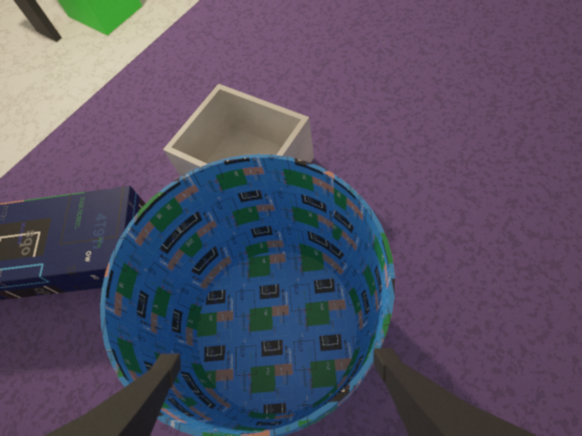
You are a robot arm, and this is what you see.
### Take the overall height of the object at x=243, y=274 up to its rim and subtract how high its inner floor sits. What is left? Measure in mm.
147

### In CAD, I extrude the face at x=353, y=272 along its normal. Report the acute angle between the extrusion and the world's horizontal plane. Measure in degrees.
13

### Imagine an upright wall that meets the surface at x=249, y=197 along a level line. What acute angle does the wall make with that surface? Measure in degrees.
4

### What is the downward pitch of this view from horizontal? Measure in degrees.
61

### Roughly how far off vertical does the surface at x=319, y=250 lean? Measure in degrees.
16

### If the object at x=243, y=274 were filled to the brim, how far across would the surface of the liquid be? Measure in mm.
202

